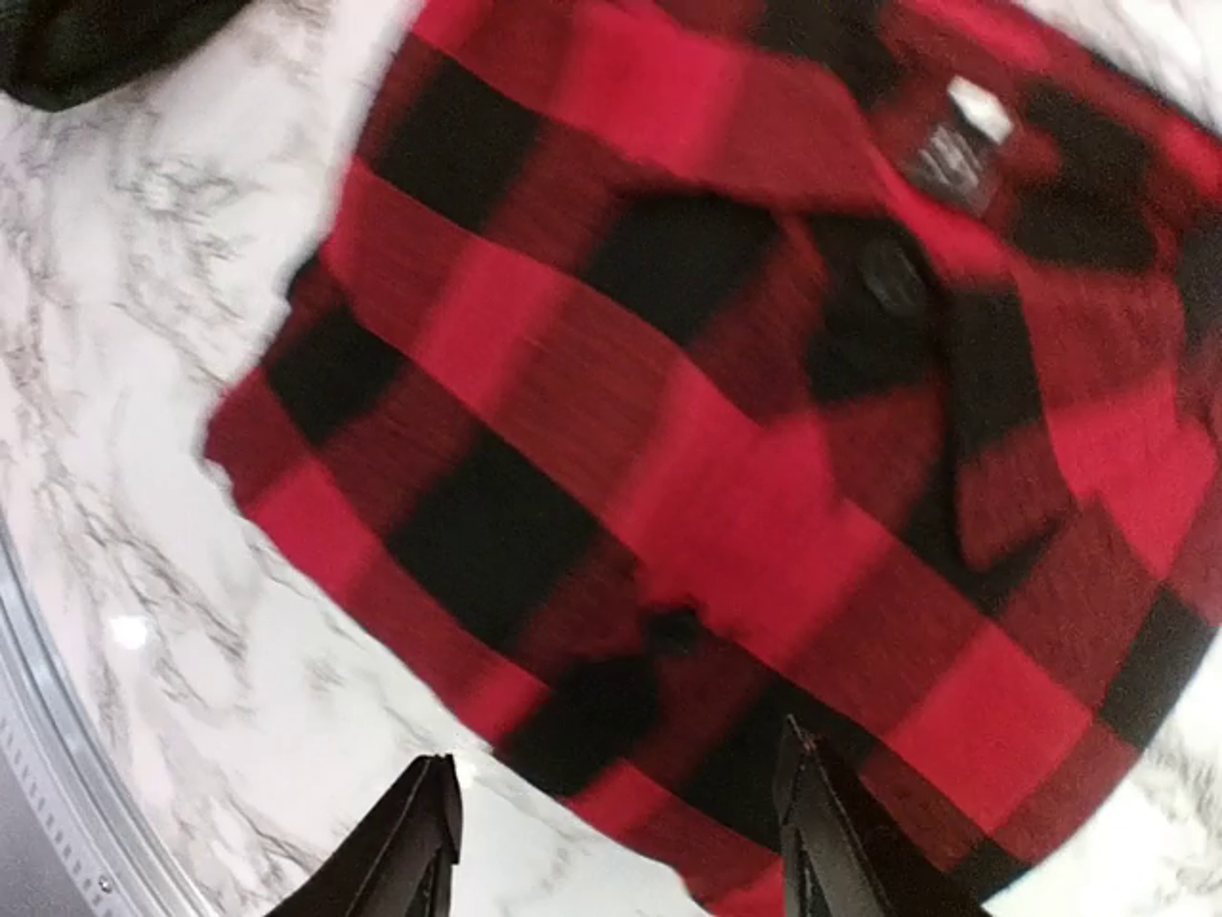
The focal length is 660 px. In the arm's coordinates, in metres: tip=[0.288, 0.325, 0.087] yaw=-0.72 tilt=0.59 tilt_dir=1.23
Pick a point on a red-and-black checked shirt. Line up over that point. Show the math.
Red-and-black checked shirt: pixel (690, 430)
Where the gripper would land: (648, 710)
Error right in the image ~ 0.011 m
Error up in the image ~ 0.059 m
Image right, in the arm's axes = (cos(yaw), sin(yaw)) = (cos(-0.72), sin(-0.72)) = (0.752, -0.659)
Image up, in the arm's axes = (-sin(yaw), cos(yaw)) = (0.659, 0.752)
Move = error right * image right + error up * image up = 0.011 * (0.752, -0.659) + 0.059 * (0.659, 0.752) = (0.047, 0.037) m
Target = tip + move = (0.288, 0.325) + (0.047, 0.037) = (0.335, 0.362) m
Distance to move = sqrt(0.047**2 + 0.037**2) = 0.060 m
Already lined up (within 0.02 m)? 0.060 >= 0.02, so no
